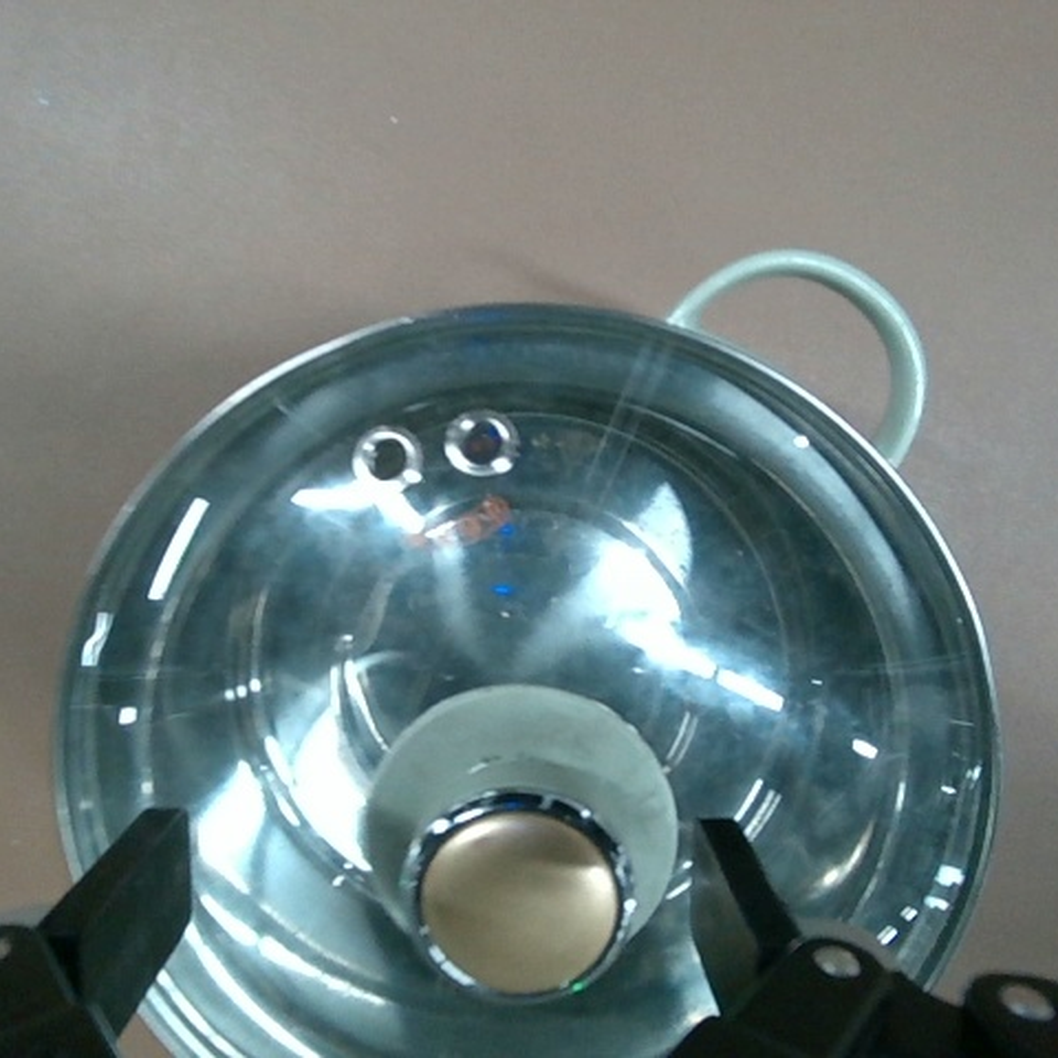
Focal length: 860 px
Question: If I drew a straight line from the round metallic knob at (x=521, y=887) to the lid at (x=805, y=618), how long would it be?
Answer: about 11.0 cm

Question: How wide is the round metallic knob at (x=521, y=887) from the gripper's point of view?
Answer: about 3.8 cm

